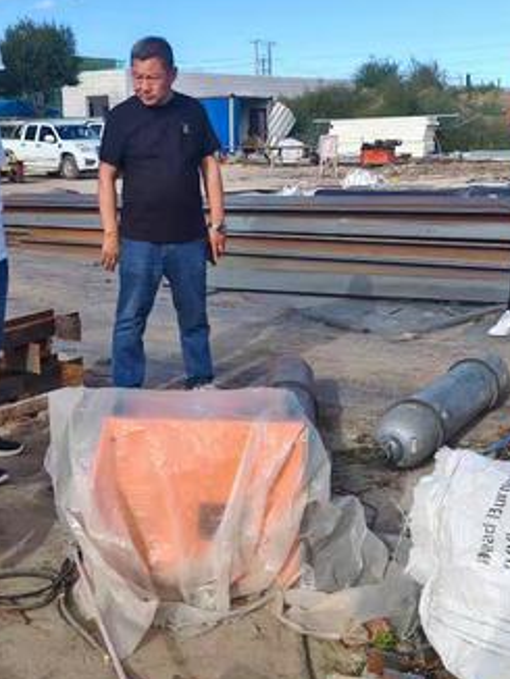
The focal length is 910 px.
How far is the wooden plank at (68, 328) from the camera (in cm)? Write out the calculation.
Endpoints: (69, 311), (69, 341)
True span ≈ 17.9 cm
Span in the image = 341 - 311 = 30 px
Distance from the camera = focal length × true span / span in the image = 910 × 17.9 / 30 = 543.0 cm
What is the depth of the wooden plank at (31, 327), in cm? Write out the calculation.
Endpoints: (3, 333), (54, 324)
True span ≈ 28.6 cm
Span in the image = √((54 - 3)² + (333 - 324)²) = 52 px
Distance from the camera = focal length × true span / span in the image = 910 × 28.6 / 52 = 500.5 cm
